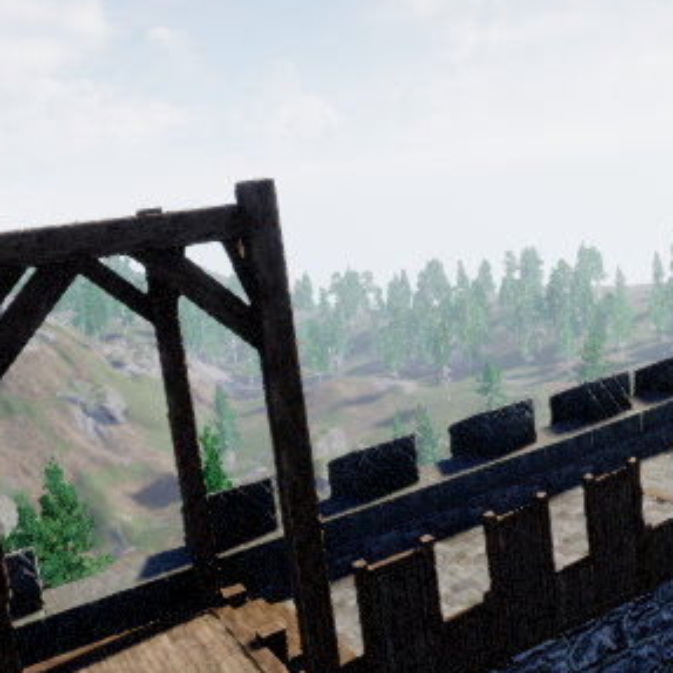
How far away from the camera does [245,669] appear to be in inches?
385

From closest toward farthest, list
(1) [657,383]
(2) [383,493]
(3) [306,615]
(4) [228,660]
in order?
1. (3) [306,615]
2. (4) [228,660]
3. (2) [383,493]
4. (1) [657,383]

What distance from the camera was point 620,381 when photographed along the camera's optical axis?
1706cm

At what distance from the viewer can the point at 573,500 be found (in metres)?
15.3

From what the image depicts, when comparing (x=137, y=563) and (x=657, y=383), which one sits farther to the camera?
(x=657, y=383)

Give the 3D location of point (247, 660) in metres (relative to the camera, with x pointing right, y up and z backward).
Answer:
(-1.20, -4.30, -9.99)

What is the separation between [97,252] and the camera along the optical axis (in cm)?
646

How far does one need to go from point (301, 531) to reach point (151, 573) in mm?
5465

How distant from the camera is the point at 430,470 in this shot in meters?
15.1

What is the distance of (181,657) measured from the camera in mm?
10222

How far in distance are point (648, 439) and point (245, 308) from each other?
42.8 ft

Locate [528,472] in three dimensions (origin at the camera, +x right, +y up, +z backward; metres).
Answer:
(3.90, -2.78, -15.46)

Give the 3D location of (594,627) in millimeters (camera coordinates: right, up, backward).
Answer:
(3915, -4441, -11617)

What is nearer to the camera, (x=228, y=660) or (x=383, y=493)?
(x=228, y=660)

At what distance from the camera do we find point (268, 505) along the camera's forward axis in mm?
12968

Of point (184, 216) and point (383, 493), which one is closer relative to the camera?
point (184, 216)

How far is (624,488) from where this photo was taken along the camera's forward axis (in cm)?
1164

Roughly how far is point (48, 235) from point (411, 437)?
935 centimetres

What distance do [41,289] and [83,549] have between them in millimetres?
46568

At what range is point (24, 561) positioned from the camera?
36.4 feet

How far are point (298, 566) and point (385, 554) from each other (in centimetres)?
663

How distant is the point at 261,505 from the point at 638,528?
608 centimetres

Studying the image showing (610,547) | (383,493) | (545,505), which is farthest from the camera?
(383,493)
